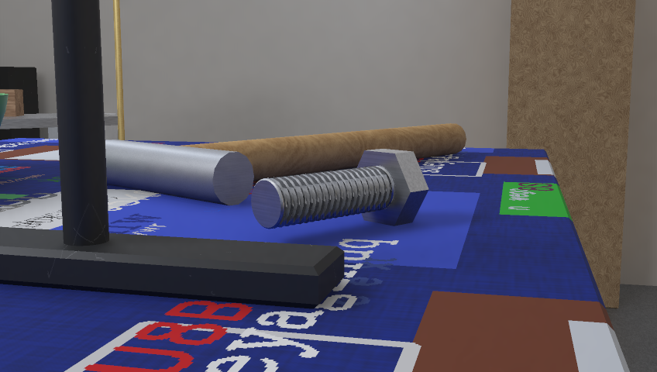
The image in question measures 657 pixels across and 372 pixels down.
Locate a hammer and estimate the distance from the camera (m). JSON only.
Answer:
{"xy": [266, 156], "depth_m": 0.452}

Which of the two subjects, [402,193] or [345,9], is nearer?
[402,193]

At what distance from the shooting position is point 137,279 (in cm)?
22.1

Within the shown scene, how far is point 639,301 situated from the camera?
7.826 ft

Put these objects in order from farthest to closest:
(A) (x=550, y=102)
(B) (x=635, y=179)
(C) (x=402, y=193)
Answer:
(B) (x=635, y=179), (A) (x=550, y=102), (C) (x=402, y=193)

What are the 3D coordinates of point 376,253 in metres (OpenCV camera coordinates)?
(0.017, 0.024, 0.277)

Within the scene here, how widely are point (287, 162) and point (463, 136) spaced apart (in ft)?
0.651

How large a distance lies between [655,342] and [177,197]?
1.913 m

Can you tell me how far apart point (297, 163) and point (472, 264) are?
0.744ft

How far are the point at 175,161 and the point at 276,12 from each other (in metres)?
2.398

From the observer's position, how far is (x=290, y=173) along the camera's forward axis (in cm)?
47.3

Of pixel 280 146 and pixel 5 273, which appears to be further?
pixel 280 146

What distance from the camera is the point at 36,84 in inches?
111.87

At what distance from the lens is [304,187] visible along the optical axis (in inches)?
11.51

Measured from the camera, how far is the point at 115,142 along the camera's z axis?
1.438 ft

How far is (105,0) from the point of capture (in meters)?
2.844

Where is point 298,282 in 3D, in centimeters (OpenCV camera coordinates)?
(-0.8, 2.6, 20.8)

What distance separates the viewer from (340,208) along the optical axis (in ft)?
0.996
